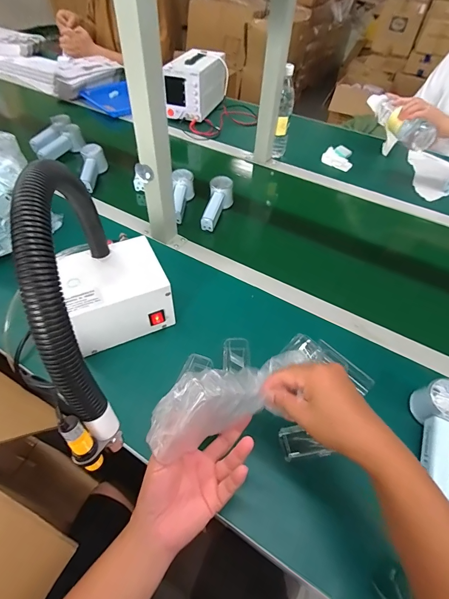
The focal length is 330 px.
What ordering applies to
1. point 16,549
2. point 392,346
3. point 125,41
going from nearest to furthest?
point 16,549, point 125,41, point 392,346

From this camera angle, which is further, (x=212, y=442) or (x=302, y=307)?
(x=302, y=307)

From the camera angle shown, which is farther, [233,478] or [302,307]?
[302,307]

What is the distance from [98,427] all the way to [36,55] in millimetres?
2117

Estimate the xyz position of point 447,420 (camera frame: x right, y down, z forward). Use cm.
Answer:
(29.0, 15.8, 42.3)

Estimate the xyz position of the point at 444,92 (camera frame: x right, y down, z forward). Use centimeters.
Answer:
(71.0, -66.6, 104.8)

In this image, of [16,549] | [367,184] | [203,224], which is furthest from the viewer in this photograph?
[367,184]

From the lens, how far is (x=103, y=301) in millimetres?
460

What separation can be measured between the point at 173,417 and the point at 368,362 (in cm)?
35.5

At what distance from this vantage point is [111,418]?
31.7 cm

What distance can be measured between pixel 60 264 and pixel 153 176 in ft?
0.753

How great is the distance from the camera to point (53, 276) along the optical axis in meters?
0.245

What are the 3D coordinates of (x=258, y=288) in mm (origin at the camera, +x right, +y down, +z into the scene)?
(66, -21, 628)

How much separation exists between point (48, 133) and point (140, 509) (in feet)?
3.395

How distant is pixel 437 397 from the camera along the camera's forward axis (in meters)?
0.442

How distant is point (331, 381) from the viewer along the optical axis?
325 millimetres

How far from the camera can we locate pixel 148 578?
32.4 centimetres

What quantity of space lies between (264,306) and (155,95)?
1.301ft

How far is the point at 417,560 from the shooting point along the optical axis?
0.887ft

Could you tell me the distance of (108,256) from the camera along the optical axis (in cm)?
52.5

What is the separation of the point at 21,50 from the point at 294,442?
2.096m

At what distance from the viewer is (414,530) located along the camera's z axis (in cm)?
27.0

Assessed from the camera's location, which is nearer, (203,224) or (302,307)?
(302,307)
